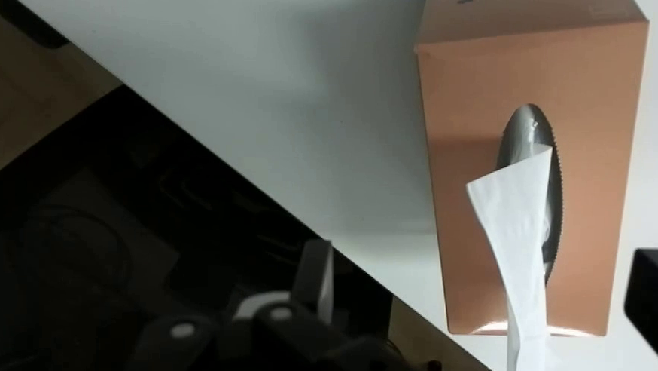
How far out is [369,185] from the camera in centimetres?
50.3

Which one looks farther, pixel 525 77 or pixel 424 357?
pixel 424 357

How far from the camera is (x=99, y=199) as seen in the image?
2.066 feet

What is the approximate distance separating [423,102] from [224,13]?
0.684ft

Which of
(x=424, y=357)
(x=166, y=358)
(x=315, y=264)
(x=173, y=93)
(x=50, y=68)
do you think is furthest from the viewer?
(x=424, y=357)

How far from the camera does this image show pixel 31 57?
1.592 metres

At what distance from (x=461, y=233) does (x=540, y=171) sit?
8.9 centimetres

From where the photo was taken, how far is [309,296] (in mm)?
128

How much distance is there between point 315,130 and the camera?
0.484m

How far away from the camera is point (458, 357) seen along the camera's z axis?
1757 mm

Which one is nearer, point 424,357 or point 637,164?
point 637,164

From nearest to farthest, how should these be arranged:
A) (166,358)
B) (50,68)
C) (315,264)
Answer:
(166,358)
(315,264)
(50,68)

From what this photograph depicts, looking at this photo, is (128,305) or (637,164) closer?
(637,164)

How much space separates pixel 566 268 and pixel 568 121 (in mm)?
111

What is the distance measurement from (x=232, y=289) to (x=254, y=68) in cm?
31.3

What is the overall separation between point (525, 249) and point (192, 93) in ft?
1.082

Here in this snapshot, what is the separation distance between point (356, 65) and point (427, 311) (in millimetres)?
284

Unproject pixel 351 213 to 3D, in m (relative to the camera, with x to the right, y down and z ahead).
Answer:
(0.022, 0.027, 0.528)

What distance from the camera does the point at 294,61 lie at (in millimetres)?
450

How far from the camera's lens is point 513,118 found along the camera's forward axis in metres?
0.297

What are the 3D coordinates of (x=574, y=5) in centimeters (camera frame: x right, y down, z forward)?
(13.1, -9.6, 28.7)

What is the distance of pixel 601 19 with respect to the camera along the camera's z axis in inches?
10.47

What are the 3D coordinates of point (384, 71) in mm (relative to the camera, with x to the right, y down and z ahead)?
(44, -90, 436)
